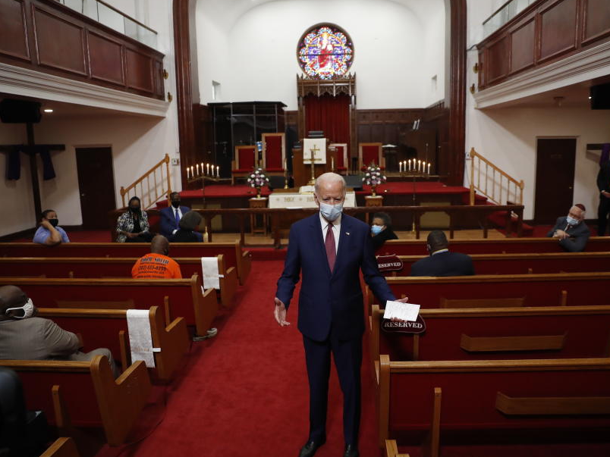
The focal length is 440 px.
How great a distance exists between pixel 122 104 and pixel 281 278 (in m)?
7.28

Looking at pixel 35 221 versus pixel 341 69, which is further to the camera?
pixel 341 69

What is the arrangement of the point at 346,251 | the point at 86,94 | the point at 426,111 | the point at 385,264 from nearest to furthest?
the point at 346,251 → the point at 385,264 → the point at 86,94 → the point at 426,111

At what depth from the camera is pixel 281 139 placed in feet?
38.5

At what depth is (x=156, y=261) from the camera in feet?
12.3

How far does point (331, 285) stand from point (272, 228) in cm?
626

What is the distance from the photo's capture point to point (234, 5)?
12.8 metres

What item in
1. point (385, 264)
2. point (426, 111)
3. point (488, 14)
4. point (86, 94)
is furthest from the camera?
point (426, 111)

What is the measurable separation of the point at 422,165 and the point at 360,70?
3.96 metres

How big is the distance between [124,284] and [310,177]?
6.25 m

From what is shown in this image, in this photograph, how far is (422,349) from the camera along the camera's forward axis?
8.87 feet

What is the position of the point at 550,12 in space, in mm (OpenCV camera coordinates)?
(3434, -3025, 5991)

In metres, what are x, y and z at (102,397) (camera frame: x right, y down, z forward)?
(-0.98, 0.81, 2.19)

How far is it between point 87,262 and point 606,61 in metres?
5.93

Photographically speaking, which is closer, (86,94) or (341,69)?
(86,94)

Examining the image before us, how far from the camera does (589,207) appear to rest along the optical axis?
31.7 feet

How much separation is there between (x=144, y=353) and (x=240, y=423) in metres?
0.77

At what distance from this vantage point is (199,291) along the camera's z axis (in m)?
3.63

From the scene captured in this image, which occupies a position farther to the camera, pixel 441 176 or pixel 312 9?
pixel 312 9

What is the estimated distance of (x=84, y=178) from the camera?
35.7 ft

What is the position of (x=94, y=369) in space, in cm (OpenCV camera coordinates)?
(-98, 66, 213)

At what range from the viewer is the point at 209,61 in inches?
477

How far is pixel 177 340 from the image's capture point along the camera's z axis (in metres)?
3.14
